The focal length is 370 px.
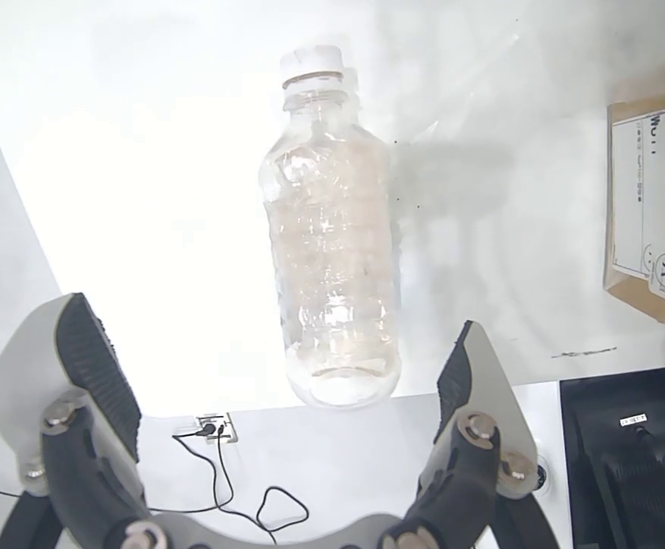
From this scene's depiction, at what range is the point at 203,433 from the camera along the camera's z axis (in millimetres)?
1017

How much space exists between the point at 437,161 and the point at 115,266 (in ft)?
0.752

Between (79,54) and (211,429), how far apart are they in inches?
40.13

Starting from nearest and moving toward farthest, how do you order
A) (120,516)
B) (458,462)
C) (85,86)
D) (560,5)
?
1. (120,516)
2. (458,462)
3. (560,5)
4. (85,86)

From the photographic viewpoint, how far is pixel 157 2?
20.4 centimetres

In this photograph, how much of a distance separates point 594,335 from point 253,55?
10.31 inches

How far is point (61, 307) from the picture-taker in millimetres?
93

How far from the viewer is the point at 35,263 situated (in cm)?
95.3

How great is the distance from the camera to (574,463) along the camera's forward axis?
0.650m

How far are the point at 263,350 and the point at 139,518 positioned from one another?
200 millimetres

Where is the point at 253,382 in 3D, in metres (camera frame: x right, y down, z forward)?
(-0.060, 0.082, 0.267)

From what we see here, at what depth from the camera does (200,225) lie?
9.38 inches

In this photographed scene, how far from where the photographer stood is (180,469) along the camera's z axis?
1.063 m

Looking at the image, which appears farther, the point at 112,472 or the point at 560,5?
the point at 560,5

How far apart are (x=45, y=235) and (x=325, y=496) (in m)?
1.062

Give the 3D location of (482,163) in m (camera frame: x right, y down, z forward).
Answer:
(0.082, -0.060, 0.216)

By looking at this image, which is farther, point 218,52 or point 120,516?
point 218,52

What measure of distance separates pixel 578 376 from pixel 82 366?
27.8 centimetres

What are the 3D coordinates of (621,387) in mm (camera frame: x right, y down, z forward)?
(486, 190, 641)

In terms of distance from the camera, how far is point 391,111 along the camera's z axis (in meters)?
0.213

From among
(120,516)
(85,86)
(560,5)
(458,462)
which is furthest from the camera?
(85,86)

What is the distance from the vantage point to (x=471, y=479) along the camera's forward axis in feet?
0.253
